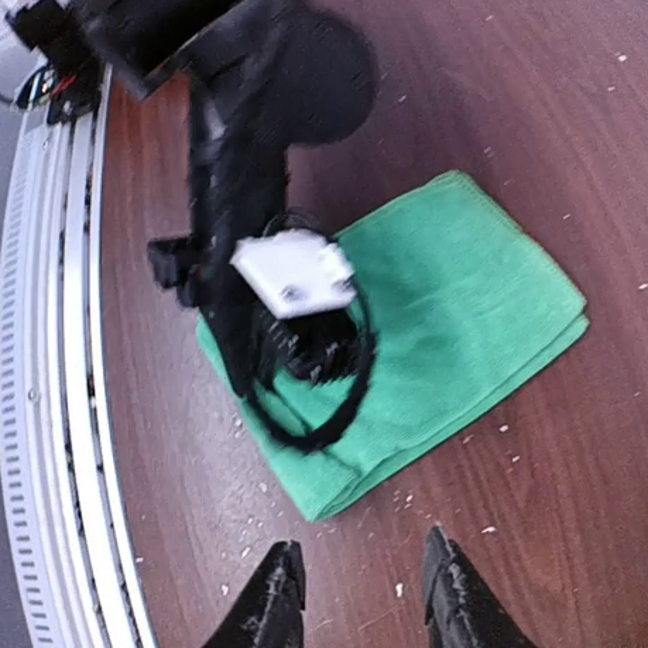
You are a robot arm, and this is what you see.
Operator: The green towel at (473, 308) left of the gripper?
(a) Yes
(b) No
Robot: (b)
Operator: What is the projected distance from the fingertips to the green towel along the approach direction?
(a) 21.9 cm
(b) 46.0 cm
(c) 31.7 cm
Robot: (a)
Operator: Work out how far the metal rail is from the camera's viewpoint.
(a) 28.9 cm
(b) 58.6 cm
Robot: (a)
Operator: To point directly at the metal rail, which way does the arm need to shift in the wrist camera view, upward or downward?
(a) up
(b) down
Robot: (b)
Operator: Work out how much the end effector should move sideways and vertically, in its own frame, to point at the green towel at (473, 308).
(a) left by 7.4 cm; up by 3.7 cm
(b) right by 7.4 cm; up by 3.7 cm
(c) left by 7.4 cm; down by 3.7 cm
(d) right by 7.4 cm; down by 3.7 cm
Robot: (d)
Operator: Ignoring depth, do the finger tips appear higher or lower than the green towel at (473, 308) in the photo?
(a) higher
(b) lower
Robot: (b)
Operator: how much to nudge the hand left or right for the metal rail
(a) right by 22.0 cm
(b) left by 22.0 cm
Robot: (b)
